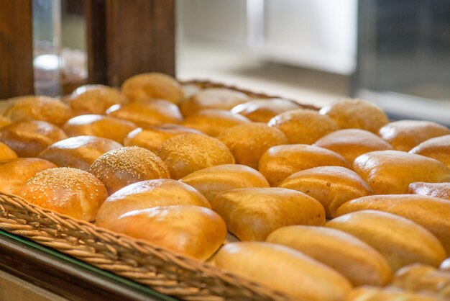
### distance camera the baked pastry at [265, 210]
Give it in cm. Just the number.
109.0

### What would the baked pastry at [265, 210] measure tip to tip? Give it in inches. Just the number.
4.4

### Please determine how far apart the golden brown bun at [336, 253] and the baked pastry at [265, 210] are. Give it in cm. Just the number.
13.6

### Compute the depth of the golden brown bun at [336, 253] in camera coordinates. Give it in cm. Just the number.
97.3

